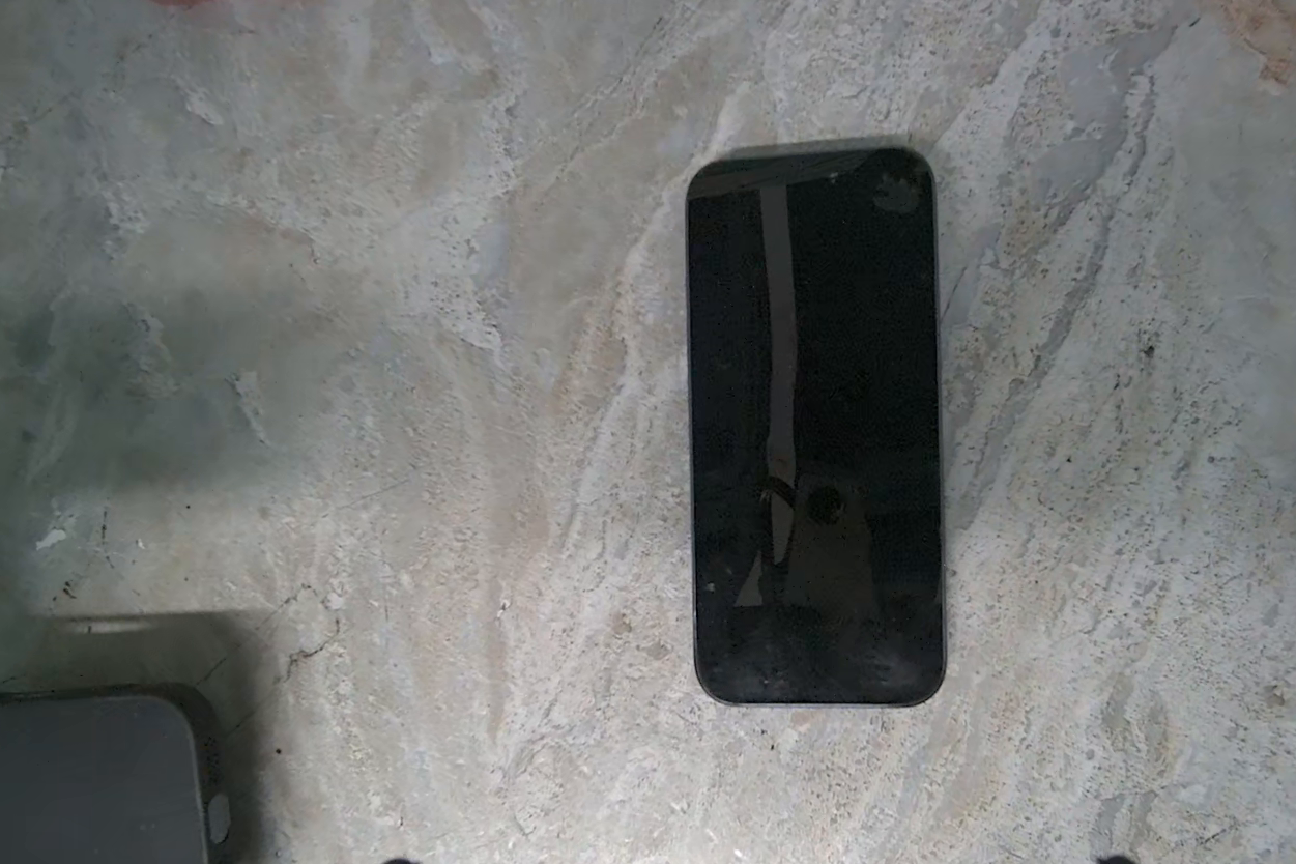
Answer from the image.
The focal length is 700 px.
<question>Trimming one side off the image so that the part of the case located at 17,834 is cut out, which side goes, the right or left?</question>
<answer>left</answer>
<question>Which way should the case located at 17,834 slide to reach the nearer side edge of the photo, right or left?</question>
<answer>left</answer>
